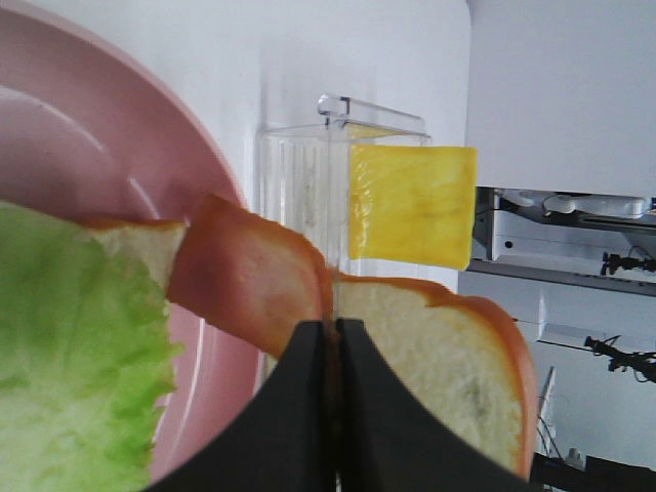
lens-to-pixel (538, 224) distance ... 3450 millimeters
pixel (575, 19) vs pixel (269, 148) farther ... pixel (575, 19)
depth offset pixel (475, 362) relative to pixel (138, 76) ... 50 millimeters
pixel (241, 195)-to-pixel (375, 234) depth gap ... 154 millimeters
